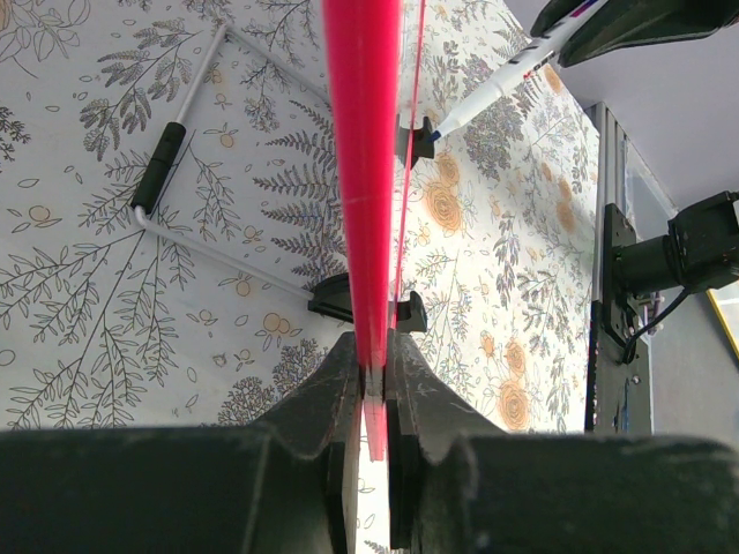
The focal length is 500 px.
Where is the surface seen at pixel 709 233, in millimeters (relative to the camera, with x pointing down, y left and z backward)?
(-45, -354, -500)

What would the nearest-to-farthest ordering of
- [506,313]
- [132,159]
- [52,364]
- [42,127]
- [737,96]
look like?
[52,364] → [42,127] → [132,159] → [506,313] → [737,96]

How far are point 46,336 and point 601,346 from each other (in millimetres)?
497

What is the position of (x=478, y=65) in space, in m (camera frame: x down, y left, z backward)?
(-0.225, -0.116, -0.523)

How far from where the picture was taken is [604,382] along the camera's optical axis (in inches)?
19.92

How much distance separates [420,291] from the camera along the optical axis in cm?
36.2

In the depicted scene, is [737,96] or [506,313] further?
[737,96]

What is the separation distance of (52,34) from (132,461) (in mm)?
280

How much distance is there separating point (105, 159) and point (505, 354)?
0.316 meters

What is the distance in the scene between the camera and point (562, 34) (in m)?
0.187

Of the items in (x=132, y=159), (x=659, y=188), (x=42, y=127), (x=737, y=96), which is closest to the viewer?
(x=42, y=127)

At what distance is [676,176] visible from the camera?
0.840 m

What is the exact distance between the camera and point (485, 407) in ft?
1.221

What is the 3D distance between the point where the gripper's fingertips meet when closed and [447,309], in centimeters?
23.4

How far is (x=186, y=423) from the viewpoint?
0.753 feet

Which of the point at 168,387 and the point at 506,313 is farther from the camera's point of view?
the point at 506,313

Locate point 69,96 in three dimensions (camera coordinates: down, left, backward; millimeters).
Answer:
(-85, 141, -238)

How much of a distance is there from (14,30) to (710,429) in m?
0.850

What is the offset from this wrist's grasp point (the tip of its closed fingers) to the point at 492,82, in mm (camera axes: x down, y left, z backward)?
(-97, -46, -46)

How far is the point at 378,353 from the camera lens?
0.107 meters

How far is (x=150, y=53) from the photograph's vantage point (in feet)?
0.892

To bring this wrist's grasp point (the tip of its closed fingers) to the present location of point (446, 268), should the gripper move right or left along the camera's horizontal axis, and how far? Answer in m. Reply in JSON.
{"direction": "right", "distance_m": 0.057}

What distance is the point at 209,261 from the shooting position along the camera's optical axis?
0.260 metres

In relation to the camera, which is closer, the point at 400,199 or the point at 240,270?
the point at 240,270

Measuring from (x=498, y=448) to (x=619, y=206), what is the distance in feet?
2.427

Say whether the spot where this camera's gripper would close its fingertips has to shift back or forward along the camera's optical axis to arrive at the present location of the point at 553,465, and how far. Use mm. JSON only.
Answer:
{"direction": "back", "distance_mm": 117}

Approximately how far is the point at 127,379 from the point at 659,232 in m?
0.797
